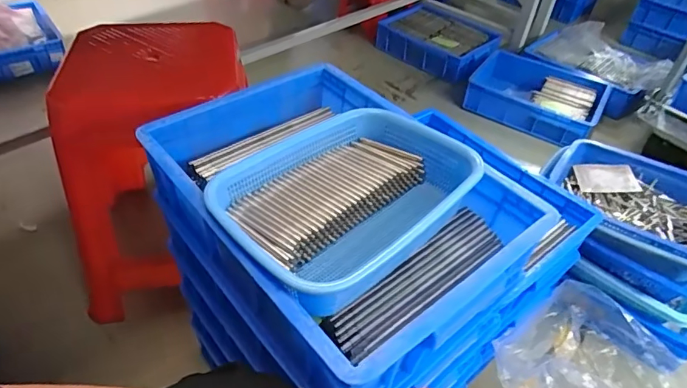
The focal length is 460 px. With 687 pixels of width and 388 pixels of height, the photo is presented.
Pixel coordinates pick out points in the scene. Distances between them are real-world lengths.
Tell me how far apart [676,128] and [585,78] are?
0.34 m

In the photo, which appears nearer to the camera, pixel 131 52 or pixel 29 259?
pixel 131 52

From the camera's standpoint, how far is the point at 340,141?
608 millimetres

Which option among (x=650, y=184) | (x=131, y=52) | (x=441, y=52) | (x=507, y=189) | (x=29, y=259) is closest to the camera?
(x=507, y=189)

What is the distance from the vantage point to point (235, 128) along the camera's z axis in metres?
0.64

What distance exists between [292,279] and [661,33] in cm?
211.5

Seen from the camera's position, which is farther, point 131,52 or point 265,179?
point 131,52

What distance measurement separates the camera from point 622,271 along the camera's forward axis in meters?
0.87

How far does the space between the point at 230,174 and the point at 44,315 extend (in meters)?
0.84

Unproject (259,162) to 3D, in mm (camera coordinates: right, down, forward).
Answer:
(-96, -36, 524)

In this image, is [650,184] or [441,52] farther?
[441,52]

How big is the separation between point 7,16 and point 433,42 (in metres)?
1.41

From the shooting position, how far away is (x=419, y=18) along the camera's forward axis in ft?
6.20

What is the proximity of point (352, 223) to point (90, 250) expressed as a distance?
53.2 centimetres

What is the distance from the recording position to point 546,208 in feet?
1.66

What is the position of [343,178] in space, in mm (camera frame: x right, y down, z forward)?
(-1, -20, 572)

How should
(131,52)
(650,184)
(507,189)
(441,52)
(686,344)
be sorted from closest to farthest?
1. (507,189)
2. (131,52)
3. (686,344)
4. (650,184)
5. (441,52)

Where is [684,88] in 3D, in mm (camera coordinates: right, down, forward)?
(940, -291, 1299)

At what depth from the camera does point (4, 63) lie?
1.33 meters

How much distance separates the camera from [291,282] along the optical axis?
0.39 metres

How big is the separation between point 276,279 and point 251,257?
0.110ft

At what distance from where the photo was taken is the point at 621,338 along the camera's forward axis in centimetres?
90.4

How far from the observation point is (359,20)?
1.79m
